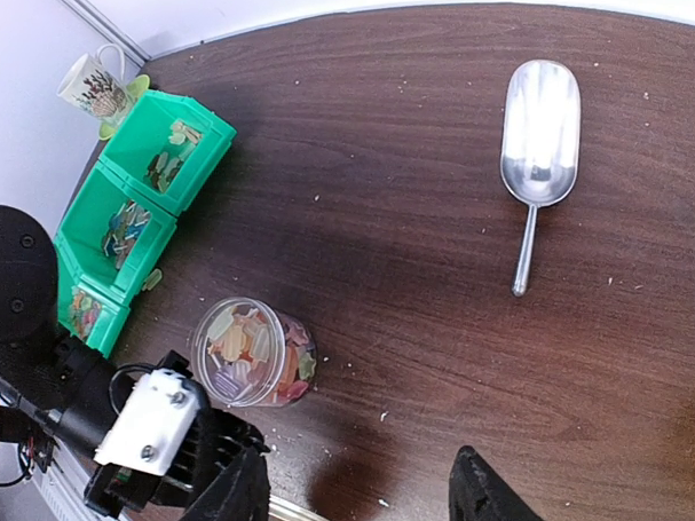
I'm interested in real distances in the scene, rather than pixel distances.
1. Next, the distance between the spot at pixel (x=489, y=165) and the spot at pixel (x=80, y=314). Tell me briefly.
About 22 in.
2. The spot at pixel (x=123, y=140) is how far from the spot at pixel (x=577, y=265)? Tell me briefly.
The distance is about 22 in.
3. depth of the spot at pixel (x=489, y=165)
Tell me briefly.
Depth: 12 in.
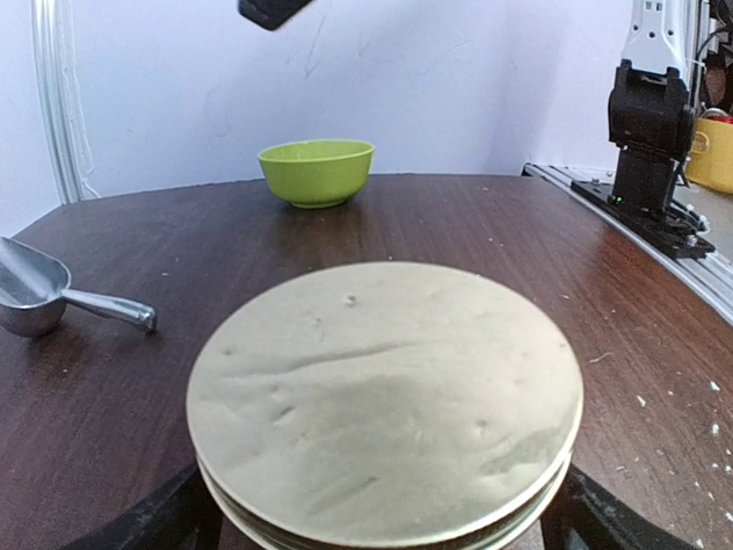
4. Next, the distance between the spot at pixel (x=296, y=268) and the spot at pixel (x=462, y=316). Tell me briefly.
About 7 in.
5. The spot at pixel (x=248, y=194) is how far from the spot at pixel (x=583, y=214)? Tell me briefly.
The distance is about 14 in.
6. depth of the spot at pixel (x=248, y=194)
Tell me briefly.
Depth: 16 in.
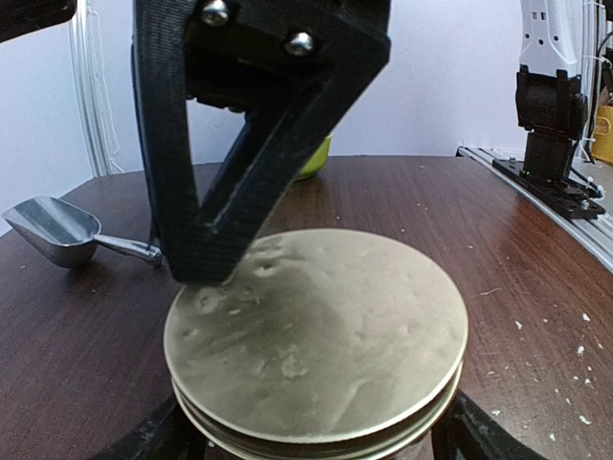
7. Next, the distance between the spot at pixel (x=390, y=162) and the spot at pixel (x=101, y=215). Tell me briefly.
About 16 in.
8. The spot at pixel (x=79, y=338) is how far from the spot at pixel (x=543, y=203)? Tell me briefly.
The distance is about 17 in.
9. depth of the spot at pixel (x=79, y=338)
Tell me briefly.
Depth: 6 in.
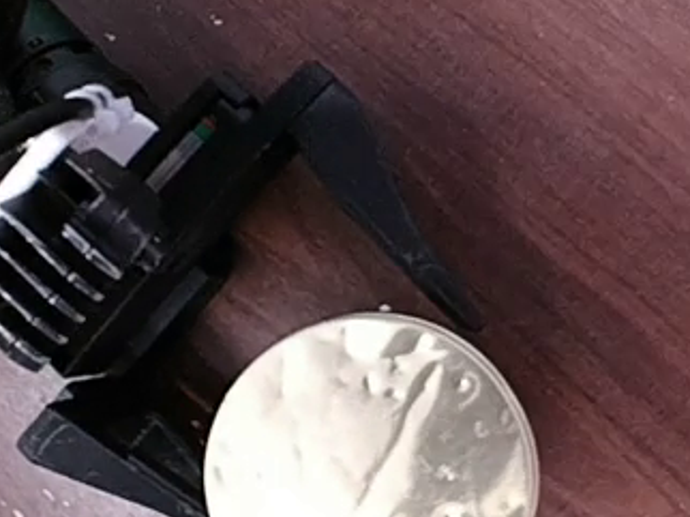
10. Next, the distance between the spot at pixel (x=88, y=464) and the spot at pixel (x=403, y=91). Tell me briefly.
About 6 in.
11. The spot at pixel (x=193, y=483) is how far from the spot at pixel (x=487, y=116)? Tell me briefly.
The distance is about 6 in.
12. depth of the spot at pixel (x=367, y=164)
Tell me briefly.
Depth: 8 in.
